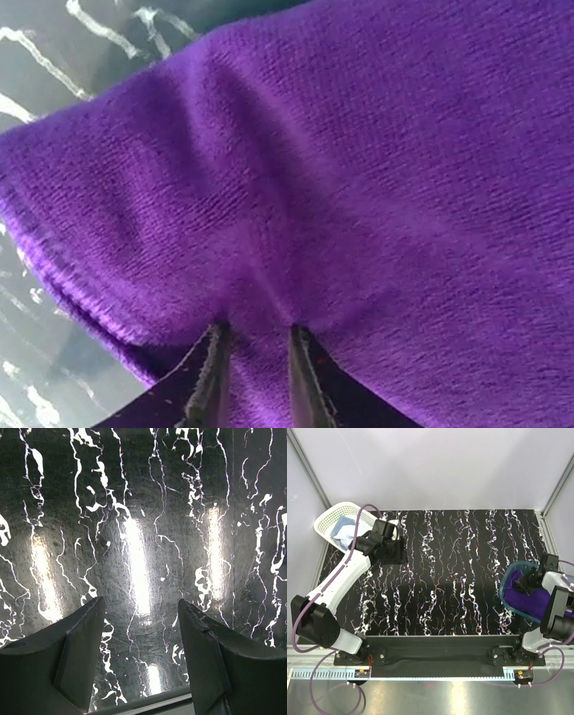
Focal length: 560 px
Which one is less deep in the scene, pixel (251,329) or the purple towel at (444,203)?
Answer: the purple towel at (444,203)
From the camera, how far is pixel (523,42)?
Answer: roughly 9.4 centimetres
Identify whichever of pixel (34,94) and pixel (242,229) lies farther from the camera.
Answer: pixel (34,94)
